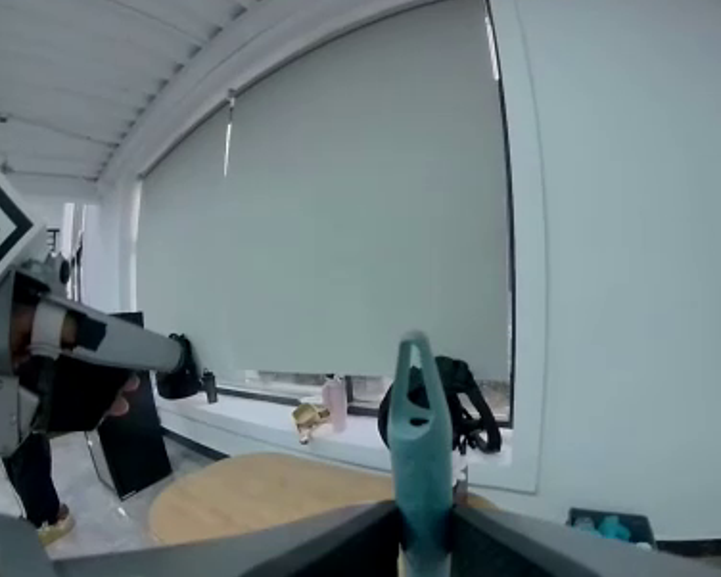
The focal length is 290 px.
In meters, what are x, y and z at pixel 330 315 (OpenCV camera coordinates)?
(-0.147, 0.129, 1.452)

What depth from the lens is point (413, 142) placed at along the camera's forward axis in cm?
127.2

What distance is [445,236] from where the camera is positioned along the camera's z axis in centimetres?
116.6

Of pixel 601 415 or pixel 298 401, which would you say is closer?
pixel 601 415

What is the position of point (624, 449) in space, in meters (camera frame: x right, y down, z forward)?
(0.784, 0.449, 0.547)

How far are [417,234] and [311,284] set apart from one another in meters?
0.60

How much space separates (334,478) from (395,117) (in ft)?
4.86

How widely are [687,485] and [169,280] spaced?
3.37 meters

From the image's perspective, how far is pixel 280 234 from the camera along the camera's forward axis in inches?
65.47

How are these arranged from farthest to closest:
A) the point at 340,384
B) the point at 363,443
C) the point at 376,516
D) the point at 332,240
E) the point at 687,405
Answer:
the point at 332,240, the point at 340,384, the point at 363,443, the point at 687,405, the point at 376,516

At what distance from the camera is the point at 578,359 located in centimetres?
67.4

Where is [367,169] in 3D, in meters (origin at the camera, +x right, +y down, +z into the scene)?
(0.019, -0.557, 1.386)

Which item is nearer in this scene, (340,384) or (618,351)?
(618,351)

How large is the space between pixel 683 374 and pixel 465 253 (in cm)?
87.7

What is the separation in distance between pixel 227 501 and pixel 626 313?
1251mm

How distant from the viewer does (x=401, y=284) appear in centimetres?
125.7

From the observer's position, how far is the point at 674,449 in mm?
455

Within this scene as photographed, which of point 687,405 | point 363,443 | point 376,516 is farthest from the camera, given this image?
point 363,443

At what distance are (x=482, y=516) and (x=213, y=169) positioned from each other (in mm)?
2484

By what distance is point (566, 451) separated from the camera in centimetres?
64.8

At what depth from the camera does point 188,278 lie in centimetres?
221.5

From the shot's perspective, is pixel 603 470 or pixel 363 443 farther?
pixel 363 443

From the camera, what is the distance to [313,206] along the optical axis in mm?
1545
